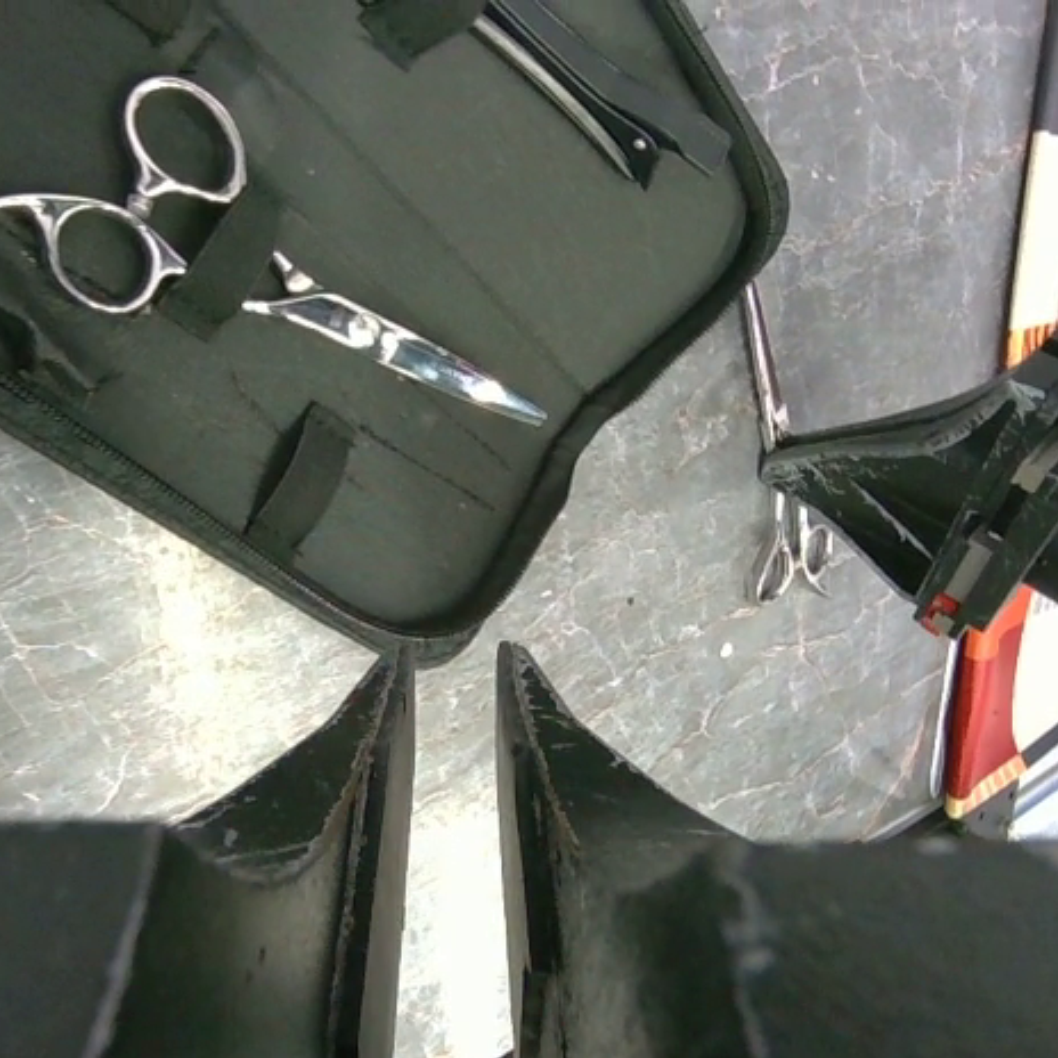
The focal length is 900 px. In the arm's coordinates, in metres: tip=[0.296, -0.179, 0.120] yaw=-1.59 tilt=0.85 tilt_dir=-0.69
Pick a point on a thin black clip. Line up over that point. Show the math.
Thin black clip: at (600, 94)
Going straight down, the gripper lands at: (225, 539)
Offset right in the image: about 0.104 m
Offset up in the image: about 0.115 m
Image right, in the arm's axes = (cos(yaw), sin(yaw)) = (cos(-1.59), sin(-1.59)) = (-0.019, -1.000)
Image up, in the arm's axes = (-sin(yaw), cos(yaw)) = (1.000, -0.019)
Move = offset right * image right + offset up * image up = 0.104 * (-0.019, -1.000) + 0.115 * (1.000, -0.019) = (0.113, -0.106) m
New position = tip + move = (0.296, -0.179) + (0.113, -0.106) = (0.409, -0.285) m
Distance to move = sqrt(0.113^2 + (-0.106)^2) = 0.155 m
Lined up already (within 0.02 m)? 0.155 >= 0.02, so no
